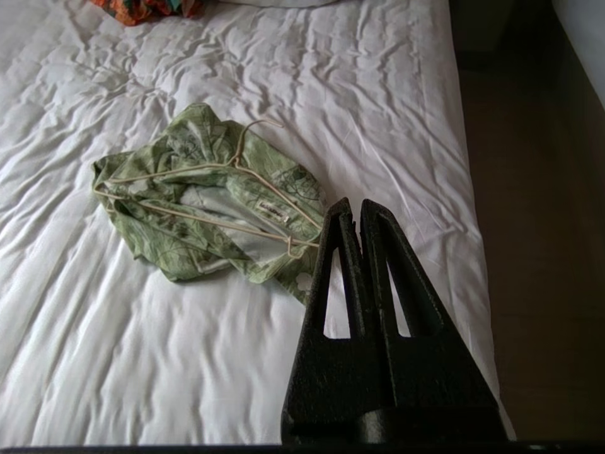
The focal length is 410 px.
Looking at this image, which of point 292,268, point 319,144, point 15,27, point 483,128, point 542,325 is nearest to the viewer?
point 292,268

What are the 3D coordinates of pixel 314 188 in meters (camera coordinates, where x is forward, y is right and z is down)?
(0.641, 0.020, -0.061)

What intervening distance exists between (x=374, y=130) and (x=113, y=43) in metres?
0.642

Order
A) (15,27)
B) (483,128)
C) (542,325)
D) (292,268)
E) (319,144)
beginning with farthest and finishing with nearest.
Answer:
(483,128), (542,325), (15,27), (319,144), (292,268)

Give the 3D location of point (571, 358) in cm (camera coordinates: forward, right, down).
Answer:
(115.2, 79.7, 39.0)

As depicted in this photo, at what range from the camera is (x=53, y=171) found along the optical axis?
0.732 metres

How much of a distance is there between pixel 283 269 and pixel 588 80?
1.363m

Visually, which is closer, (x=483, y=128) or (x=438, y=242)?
(x=438, y=242)

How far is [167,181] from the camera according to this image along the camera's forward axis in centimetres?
66.2

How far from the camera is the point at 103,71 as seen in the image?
89.4 centimetres

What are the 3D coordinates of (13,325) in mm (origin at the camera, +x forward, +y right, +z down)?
(571, -389, 132)

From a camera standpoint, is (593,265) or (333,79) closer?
(333,79)

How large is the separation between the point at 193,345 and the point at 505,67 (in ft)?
6.504

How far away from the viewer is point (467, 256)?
0.621 meters

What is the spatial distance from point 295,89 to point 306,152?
18.3 centimetres

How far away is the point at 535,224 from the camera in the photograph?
4.677 feet

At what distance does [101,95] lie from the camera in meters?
0.845

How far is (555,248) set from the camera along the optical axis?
136.7cm

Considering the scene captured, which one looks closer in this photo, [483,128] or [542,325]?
[542,325]

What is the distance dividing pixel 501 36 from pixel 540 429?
1.536m

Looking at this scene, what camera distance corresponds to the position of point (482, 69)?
1.868 metres

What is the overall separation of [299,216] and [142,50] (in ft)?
2.011

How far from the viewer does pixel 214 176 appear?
656 mm
